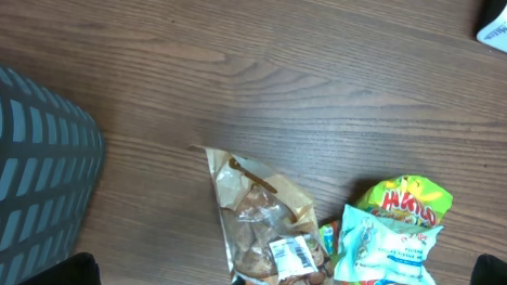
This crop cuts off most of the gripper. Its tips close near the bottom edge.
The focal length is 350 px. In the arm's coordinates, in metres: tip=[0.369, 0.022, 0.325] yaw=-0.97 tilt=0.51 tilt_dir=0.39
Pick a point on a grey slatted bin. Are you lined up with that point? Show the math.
Grey slatted bin: pixel (16, 141)
Where the gripper would land: (246, 189)
Gap right in the image ~ -0.144 m
Gap up in the image ~ 0.042 m
Image right, in the arm's axes = (cos(yaw), sin(yaw)) = (cos(-0.97), sin(-0.97)) = (0.565, -0.825)
Image up, in the arm's axes = (-sin(yaw), cos(yaw)) = (0.825, 0.565)
Move = gap right * image right + gap up * image up = -0.144 * (0.565, -0.825) + 0.042 * (0.825, 0.565) = (-0.047, 0.143) m
New position = tip + move = (0.369, 0.022) + (-0.047, 0.143) = (0.322, 0.165) m
Length of the move = sqrt((-0.047)**2 + 0.143**2) = 0.151 m
Lined up (within 0.02 m)? 0.151 >= 0.02, so no
